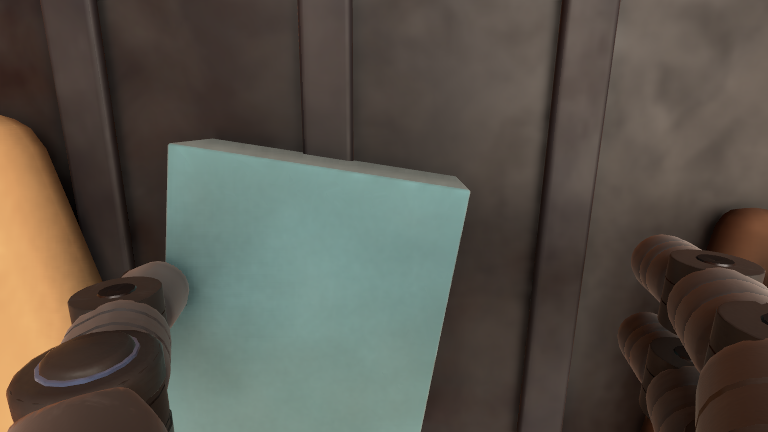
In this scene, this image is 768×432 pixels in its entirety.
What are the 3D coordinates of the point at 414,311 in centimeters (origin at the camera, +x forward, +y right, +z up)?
(15.6, 1.2, -3.7)

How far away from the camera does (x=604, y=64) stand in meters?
0.160

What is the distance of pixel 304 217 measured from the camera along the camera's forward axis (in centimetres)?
14.9

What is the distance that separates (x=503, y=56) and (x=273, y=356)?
6.07 inches

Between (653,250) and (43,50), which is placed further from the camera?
(43,50)

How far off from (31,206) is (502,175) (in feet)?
0.629

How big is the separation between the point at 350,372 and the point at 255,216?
0.240 ft

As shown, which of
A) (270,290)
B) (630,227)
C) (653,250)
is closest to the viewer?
(653,250)

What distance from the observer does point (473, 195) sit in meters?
0.180

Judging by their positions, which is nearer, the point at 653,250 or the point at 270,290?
the point at 653,250

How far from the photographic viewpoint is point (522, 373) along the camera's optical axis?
201 millimetres

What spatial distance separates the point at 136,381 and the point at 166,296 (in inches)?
2.26

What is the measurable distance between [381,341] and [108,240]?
0.133m

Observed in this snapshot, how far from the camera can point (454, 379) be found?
0.203 m

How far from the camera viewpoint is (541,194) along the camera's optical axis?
7.06 inches

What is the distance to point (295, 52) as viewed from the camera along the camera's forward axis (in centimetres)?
16.8

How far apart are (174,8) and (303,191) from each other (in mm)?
97

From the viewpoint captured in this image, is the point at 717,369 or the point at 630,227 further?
the point at 630,227

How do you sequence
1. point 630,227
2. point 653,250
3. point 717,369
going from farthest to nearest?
point 630,227, point 653,250, point 717,369

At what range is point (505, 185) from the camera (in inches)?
7.04

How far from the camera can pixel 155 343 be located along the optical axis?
0.093 meters

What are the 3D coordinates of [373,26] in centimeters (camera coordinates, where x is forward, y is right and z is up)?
(16.5, -0.4, 7.7)

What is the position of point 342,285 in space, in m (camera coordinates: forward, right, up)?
(0.155, -0.016, -0.027)
